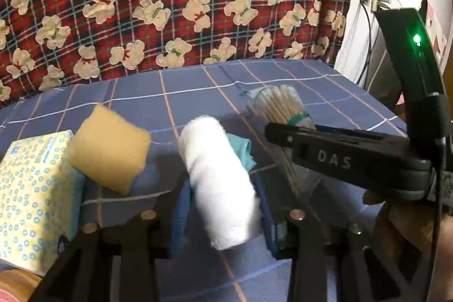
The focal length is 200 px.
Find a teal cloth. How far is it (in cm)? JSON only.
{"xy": [240, 148], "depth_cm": 12.8}
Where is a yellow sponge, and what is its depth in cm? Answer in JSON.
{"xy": [109, 148], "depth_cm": 14.0}
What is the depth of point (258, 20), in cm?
39.7
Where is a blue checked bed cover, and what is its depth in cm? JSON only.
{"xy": [311, 86], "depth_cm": 36.9}
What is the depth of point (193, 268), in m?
0.114
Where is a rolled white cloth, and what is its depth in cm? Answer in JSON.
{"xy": [222, 184], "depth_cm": 9.7}
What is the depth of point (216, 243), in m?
0.086
